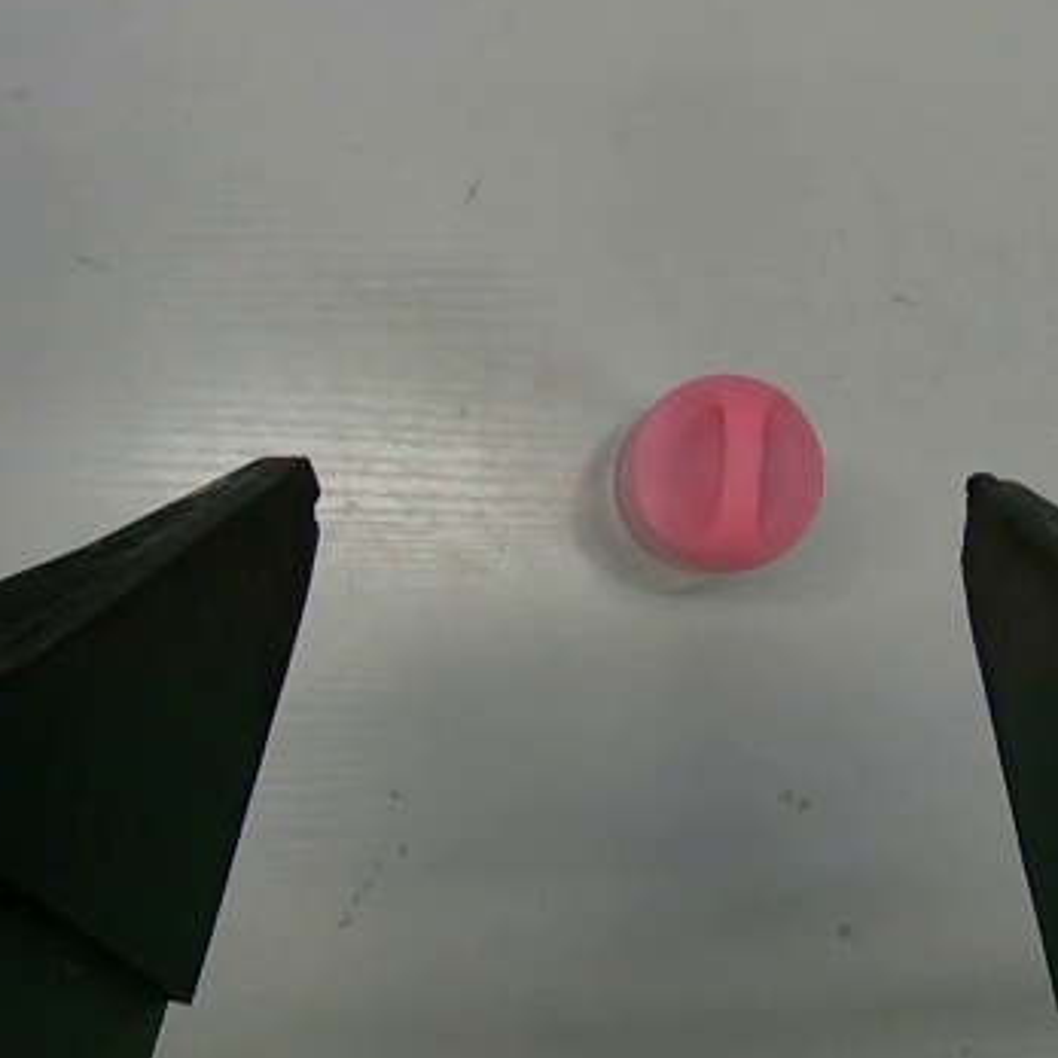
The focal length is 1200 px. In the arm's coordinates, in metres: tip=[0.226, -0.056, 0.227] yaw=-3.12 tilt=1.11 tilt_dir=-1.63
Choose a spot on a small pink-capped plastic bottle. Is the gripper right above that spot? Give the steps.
Small pink-capped plastic bottle: pixel (711, 486)
Spot straight below the gripper: (547, 570)
Error right in the picture ≈ 0.026 m
Error up in the picture ≈ 0.011 m
Picture right, in the arm's axes = (cos(yaw), sin(yaw)) = (cos(-3.12), sin(-3.12)) = (-1.000, -0.022)
Picture up, in the arm's axes = (-sin(yaw), cos(yaw)) = (0.022, -1.000)
Move = error right × picture right + error up × picture up = 0.026 × (-1.000, -0.022) + 0.011 × (0.022, -1.000) = (-0.026, -0.012) m
New position = tip + move = (0.226, -0.056) + (-0.026, -0.012) = (0.200, -0.068) m
Length of the move = √((-0.026)² + (-0.012)²) = 0.029 m
Lined up (within 0.02 m)? 0.029 ≥ 0.02, so no
